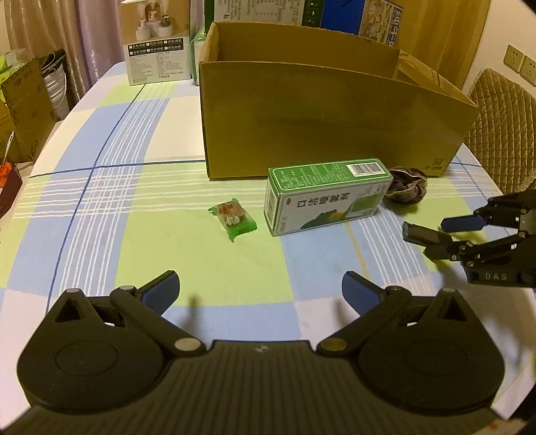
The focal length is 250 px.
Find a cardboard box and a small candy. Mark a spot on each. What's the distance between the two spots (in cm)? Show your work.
Cardboard box: at (306, 197), depth ~ 19.4 cm
Small candy: at (235, 219), depth ~ 21.9 cm
Difference in the image plane ~ 6.1 cm
Depth difference = 21.9 - 19.4 = 2.5 cm
Distance = sqrt(difference in the image plane**2 + depth difference**2) = sqrt(6.1**2 + 2.5**2) = 6.6 cm
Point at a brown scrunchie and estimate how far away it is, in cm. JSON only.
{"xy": [408, 184], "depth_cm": 23.5}
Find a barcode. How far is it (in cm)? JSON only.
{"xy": [360, 169], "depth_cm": 21.0}
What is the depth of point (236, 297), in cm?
18.5
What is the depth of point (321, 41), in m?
0.33
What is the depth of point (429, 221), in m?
0.25
